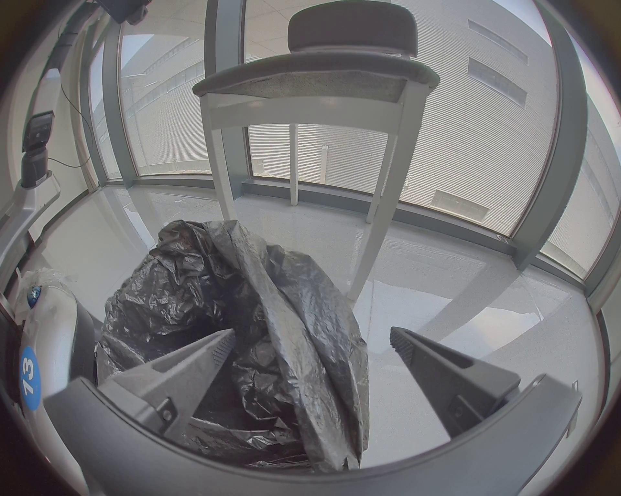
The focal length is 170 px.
range to the spot at pixel (295, 113): 19 centimetres
distance from camera to the spot at pixel (378, 302): 38 centimetres
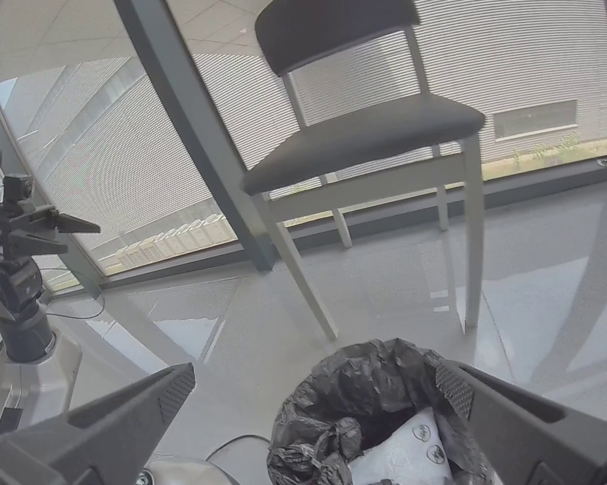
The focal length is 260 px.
range to the spot at pixel (462, 97): 64 centimetres
distance from camera to the spot at pixel (395, 192): 36 centimetres
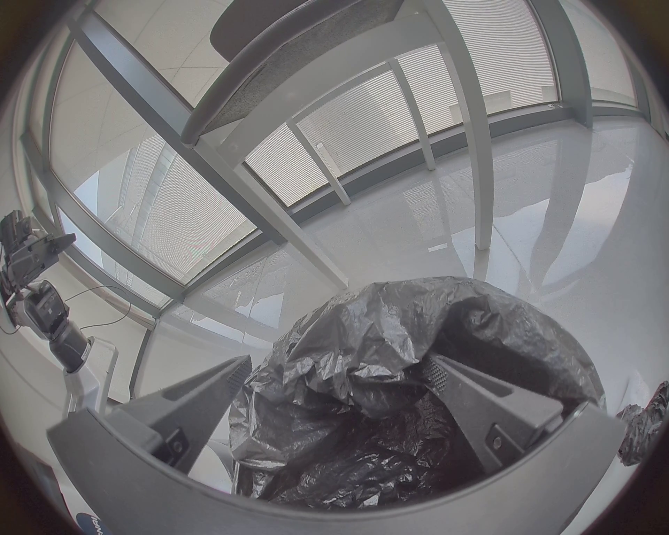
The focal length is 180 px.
range to the spot at pixel (460, 250): 32 centimetres
distance from camera to the spot at pixel (234, 277): 87 centimetres
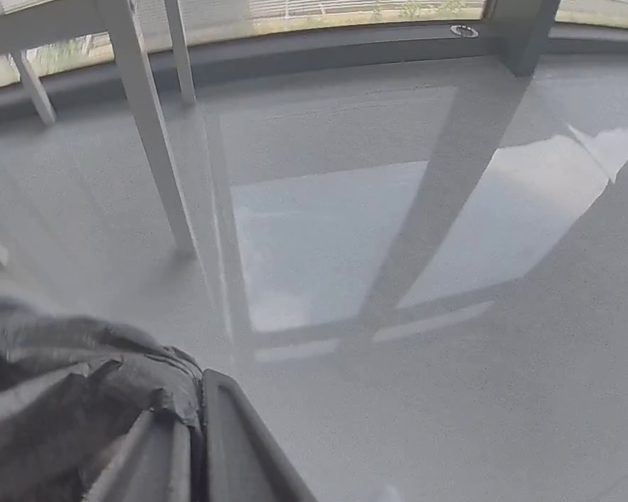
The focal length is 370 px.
range to the spot at pixel (483, 70): 85 centimetres
distance from camera to the spot at pixel (197, 88): 72 centimetres
